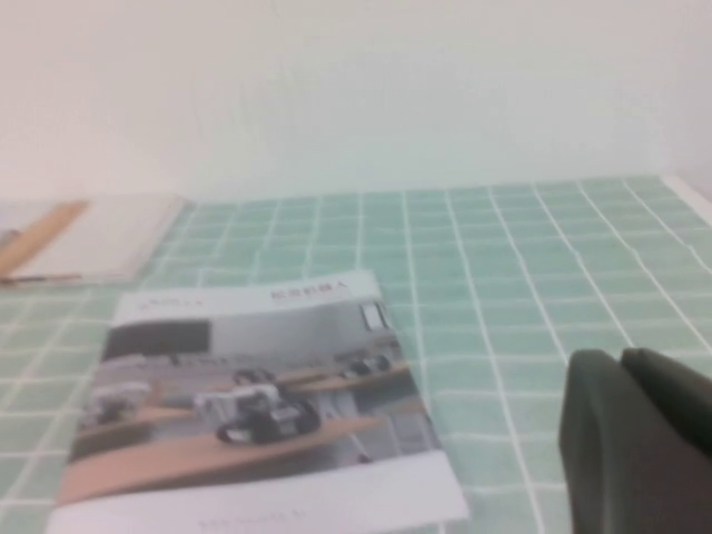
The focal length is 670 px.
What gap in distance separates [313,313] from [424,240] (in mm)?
163

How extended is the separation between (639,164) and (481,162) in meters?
0.168

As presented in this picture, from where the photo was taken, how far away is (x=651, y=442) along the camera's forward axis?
80mm

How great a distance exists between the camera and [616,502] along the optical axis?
2.61 inches

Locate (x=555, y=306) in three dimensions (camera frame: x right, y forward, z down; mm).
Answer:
(155, 502, 24)

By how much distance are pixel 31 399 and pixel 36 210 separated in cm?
42.1

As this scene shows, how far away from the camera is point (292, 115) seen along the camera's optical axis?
748mm

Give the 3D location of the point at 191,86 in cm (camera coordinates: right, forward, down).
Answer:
(-17.1, 74.3, -20.8)

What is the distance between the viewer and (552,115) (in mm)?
720

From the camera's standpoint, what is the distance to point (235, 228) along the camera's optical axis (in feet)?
2.342

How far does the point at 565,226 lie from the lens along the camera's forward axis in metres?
0.631

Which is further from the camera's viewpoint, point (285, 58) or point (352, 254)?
point (285, 58)

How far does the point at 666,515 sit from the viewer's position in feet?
0.204

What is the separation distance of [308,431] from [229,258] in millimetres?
285

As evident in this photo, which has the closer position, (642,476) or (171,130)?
(642,476)

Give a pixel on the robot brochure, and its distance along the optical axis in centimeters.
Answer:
(245, 389), 43.7 centimeters

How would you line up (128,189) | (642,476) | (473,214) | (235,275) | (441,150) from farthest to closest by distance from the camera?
(128,189)
(441,150)
(473,214)
(235,275)
(642,476)

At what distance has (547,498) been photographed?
33.7cm
